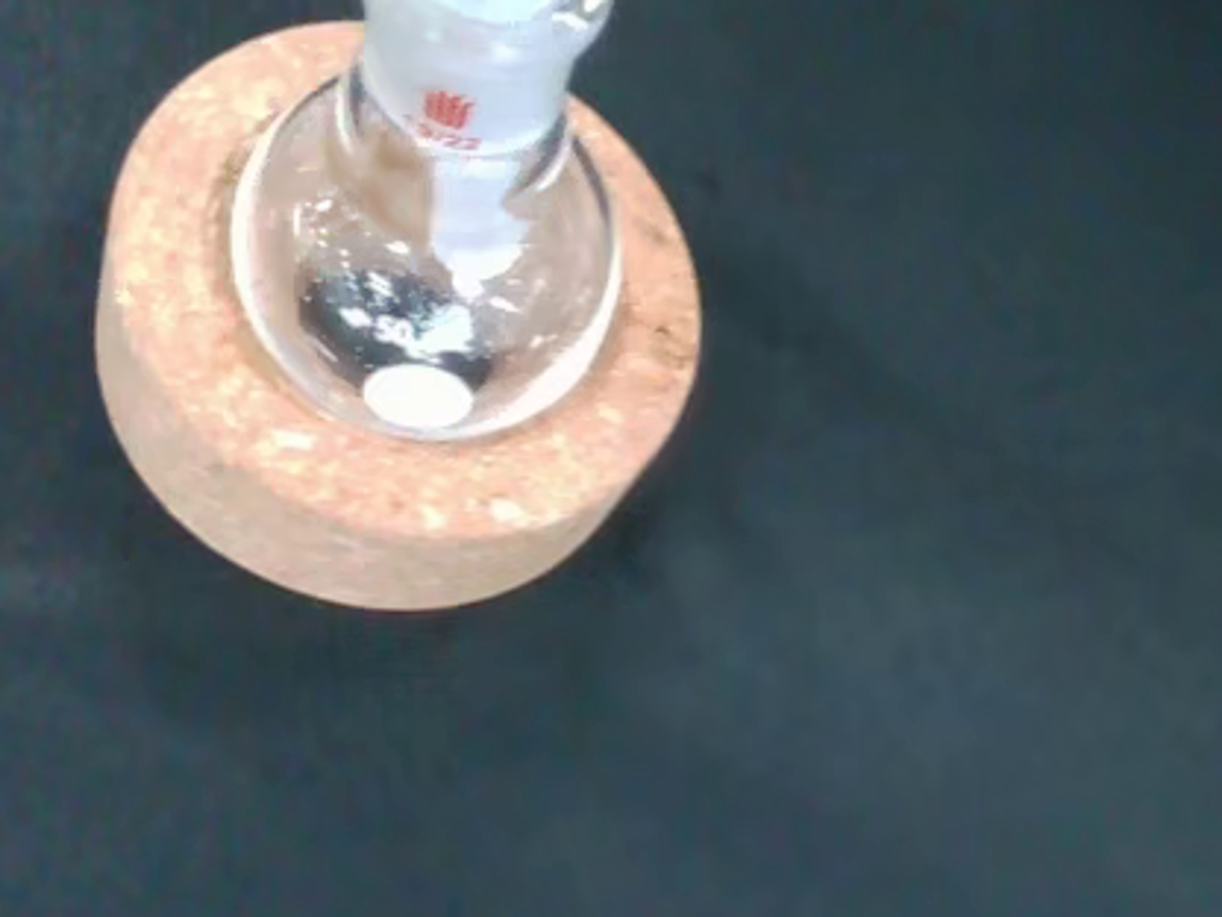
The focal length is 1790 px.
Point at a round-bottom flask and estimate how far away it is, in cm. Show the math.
Position in the image: (427, 245)
Edges: (250, 159), (609, 222)
Apparent size = √((609 − 250)² + (222 − 159)²) = 364 px
Actual size ≈ 4.6 cm
Distance from the camera = focal length × actual size / apparent size = 1790 × 4.6 / 364 = 22.6 cm
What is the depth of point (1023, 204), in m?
0.335
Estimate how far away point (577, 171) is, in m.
0.224
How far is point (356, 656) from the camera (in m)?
0.251
